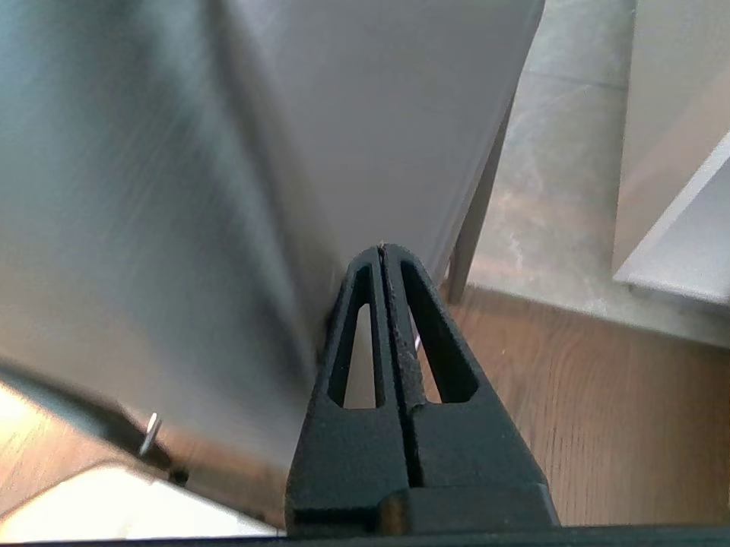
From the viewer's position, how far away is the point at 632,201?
2.833 ft

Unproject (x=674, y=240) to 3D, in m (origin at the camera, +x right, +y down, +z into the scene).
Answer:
(0.485, -0.052, 0.784)

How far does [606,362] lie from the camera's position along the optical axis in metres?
0.823

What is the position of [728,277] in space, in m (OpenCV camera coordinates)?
(0.538, 0.006, 0.744)

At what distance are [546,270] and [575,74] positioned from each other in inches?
22.00

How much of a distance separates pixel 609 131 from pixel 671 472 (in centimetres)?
69.8

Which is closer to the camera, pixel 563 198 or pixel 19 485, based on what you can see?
pixel 19 485

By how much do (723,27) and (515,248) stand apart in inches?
17.21

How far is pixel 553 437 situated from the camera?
770 mm

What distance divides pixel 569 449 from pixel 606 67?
0.907m

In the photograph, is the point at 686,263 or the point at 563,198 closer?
the point at 686,263

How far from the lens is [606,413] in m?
0.784

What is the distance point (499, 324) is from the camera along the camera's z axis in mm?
869

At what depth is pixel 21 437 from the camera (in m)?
0.815

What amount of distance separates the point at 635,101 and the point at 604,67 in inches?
7.37

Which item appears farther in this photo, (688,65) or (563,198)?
(563,198)

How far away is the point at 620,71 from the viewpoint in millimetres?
1177

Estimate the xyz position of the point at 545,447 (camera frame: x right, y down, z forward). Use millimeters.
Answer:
(278, 268, 764)

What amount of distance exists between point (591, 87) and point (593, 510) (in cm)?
90.9

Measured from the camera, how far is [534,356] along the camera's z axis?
0.835 m

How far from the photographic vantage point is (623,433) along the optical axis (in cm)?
76.9
